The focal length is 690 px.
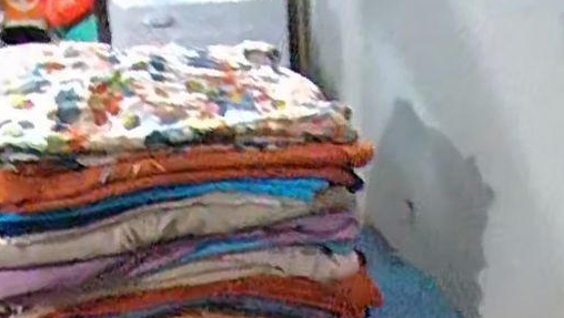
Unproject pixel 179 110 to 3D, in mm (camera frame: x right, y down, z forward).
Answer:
(-92, -44, 619)

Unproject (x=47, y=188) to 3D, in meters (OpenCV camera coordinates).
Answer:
(-0.189, 0.024, 0.558)

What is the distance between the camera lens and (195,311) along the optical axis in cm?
66.3

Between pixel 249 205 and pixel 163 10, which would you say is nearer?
pixel 249 205

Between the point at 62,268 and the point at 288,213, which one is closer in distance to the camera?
the point at 62,268

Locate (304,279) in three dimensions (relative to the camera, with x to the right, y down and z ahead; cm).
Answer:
(2.3, 12.0, 68.9)

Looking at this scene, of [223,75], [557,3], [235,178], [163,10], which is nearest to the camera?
[557,3]

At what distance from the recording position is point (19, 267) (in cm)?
58.7

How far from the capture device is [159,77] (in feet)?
2.11

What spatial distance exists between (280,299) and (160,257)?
0.13 m

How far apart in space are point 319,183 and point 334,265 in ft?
0.32

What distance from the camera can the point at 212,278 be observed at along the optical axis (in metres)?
0.66

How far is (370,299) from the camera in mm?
732

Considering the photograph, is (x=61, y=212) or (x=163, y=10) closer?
(x=61, y=212)

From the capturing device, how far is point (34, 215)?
552mm

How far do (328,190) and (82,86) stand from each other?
0.814ft

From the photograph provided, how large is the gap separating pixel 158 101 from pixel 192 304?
197 millimetres

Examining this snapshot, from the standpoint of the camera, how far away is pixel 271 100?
26.16 inches

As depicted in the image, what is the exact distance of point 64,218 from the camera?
1.864ft

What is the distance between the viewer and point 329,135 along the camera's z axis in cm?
65.7

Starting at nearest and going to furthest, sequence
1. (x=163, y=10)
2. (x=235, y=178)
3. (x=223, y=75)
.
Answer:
(x=235, y=178) < (x=223, y=75) < (x=163, y=10)

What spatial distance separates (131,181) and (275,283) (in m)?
0.19

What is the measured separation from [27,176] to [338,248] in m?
0.31
